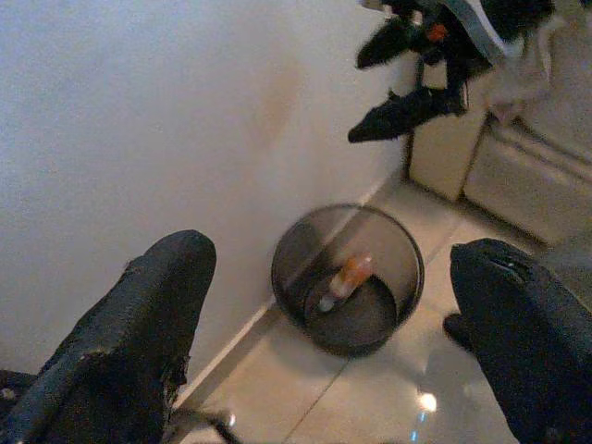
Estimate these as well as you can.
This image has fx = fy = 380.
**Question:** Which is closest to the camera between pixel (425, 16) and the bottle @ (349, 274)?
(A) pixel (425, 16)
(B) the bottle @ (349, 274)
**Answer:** A

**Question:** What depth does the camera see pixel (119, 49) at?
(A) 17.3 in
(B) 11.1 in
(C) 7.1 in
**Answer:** B

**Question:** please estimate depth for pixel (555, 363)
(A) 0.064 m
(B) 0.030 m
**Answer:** A

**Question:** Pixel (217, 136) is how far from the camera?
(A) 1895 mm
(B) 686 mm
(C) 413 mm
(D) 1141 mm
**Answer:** C

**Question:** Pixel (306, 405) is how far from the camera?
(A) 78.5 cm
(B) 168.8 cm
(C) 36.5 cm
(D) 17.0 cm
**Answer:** A

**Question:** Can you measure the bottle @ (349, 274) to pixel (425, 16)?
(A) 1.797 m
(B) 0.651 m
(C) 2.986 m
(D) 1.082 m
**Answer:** B

